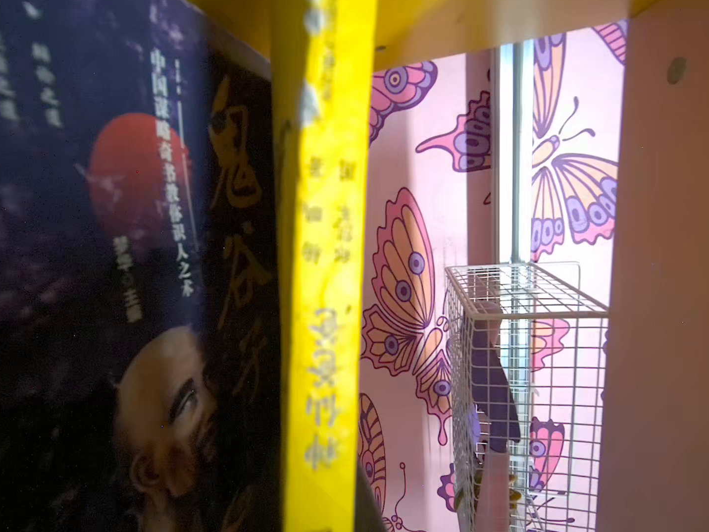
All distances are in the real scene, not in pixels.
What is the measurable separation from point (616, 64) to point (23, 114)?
473mm

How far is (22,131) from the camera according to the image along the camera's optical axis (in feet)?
0.148

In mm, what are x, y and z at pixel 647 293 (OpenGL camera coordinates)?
(147, -13, -191)

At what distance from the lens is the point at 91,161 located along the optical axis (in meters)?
0.055

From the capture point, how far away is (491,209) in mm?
404

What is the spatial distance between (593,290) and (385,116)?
0.297 meters

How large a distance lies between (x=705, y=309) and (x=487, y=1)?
0.144 meters

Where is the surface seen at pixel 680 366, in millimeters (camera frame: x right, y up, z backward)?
(145, -42, -172)

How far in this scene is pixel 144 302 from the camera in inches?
2.60

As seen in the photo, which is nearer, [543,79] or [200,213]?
[200,213]

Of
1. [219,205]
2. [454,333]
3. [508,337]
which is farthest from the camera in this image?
[508,337]

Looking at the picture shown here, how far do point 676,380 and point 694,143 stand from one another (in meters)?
0.097

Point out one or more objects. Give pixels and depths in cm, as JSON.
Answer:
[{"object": "dark portrait cover", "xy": [101, 285], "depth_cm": 5.8}]

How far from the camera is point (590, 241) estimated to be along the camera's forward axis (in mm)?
404

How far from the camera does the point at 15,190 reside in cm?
4.5

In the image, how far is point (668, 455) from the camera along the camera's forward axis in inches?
7.14

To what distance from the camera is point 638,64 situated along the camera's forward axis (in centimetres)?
18.6

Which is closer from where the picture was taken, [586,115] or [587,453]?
[586,115]
